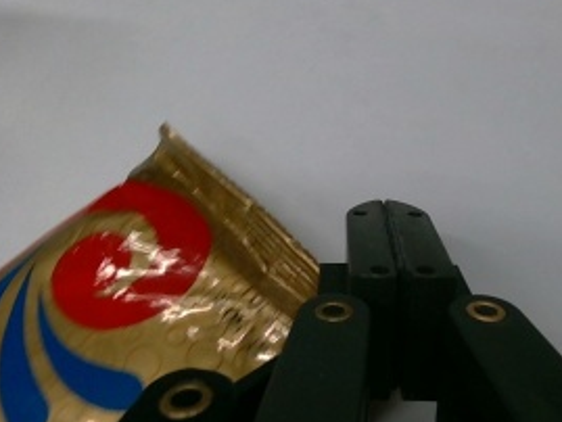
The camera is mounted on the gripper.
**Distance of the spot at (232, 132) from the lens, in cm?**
16.2

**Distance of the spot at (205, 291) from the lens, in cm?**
10.0

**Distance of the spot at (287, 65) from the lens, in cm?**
17.6

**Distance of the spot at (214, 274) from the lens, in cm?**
10.7

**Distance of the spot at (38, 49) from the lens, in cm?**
21.4

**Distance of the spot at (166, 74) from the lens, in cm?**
18.7

